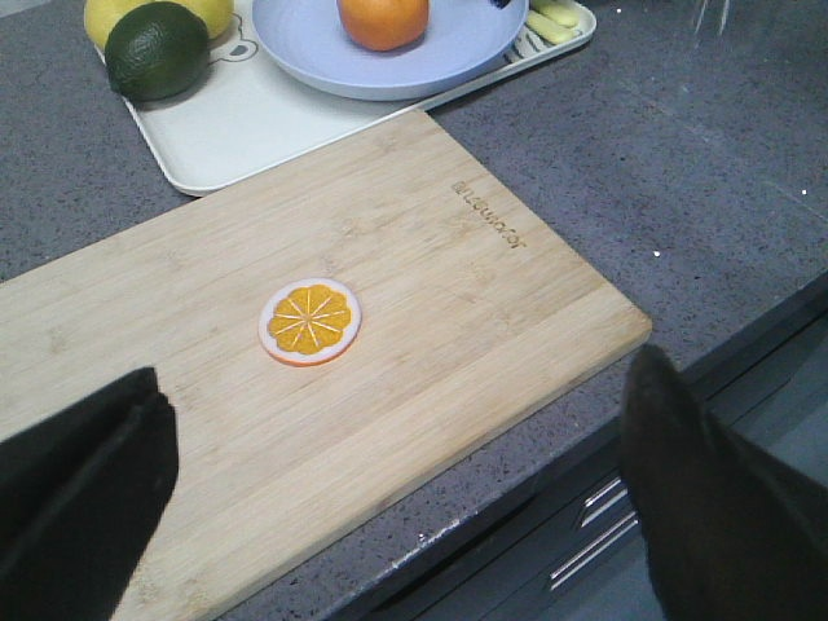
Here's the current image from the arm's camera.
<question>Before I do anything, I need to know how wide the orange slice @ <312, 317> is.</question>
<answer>5.6 centimeters</answer>
